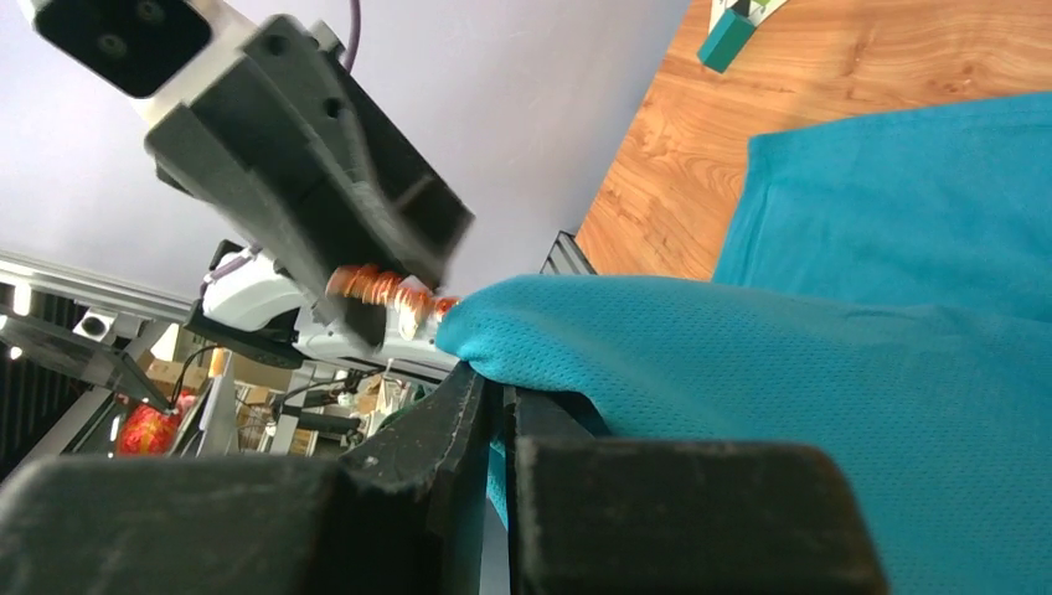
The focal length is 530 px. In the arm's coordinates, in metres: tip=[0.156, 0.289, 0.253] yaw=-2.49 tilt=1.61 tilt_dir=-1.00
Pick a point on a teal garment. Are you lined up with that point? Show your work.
Teal garment: at (637, 340)
Spot straight below the gripper: (1009, 513)
Offset right in the image ≈ 0.034 m (as if seen from straight overhead; perspective puts the point's pixel left of the landing spot)
Offset up in the image ≈ -0.011 m (as if seen from straight overhead; perspective puts the point's pixel above the landing spot)
Image right, in the arm's axes = (cos(yaw), sin(yaw)) = (cos(-2.49), sin(-2.49)) = (-0.795, -0.606)
Image up, in the arm's axes = (-sin(yaw), cos(yaw)) = (0.606, -0.795)
Move = offset right × image right + offset up × image up = 0.034 × (-0.795, -0.606) + (-0.011) × (0.606, -0.795) = (-0.034, -0.012) m
Target = tip + move = (0.156, 0.289) + (-0.034, -0.012) = (0.122, 0.277) m
Distance to move = √((-0.034)² + (-0.012)²) = 0.036 m
Lined up (within 0.02 m)? 0.036 ≥ 0.02, so no
